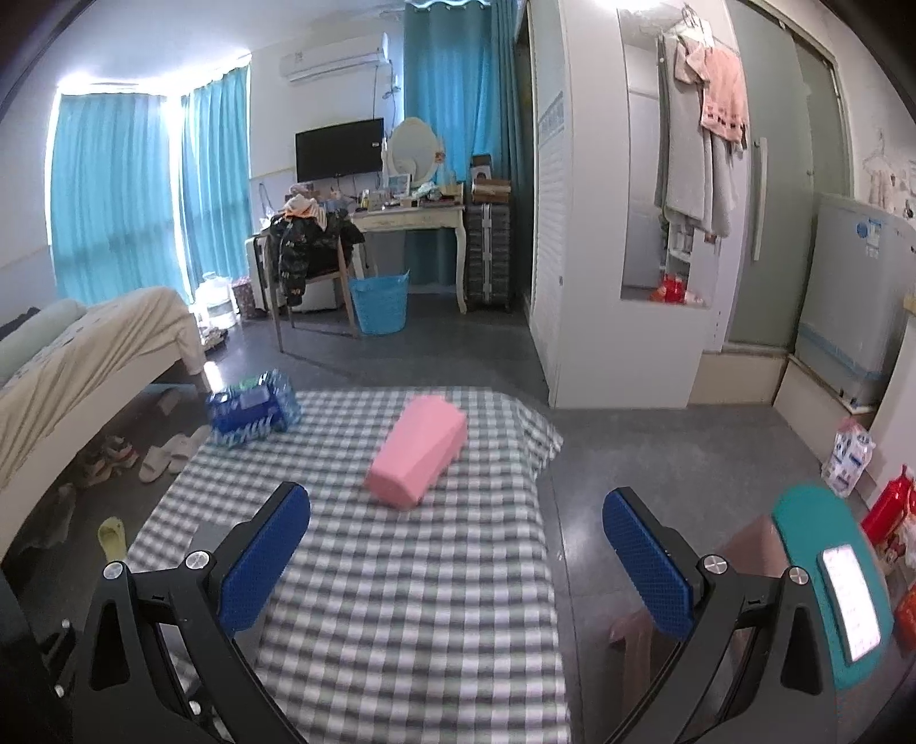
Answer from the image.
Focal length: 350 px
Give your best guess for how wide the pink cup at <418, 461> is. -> 57 mm
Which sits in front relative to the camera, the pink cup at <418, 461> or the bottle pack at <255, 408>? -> the pink cup
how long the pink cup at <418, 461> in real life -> 109 mm
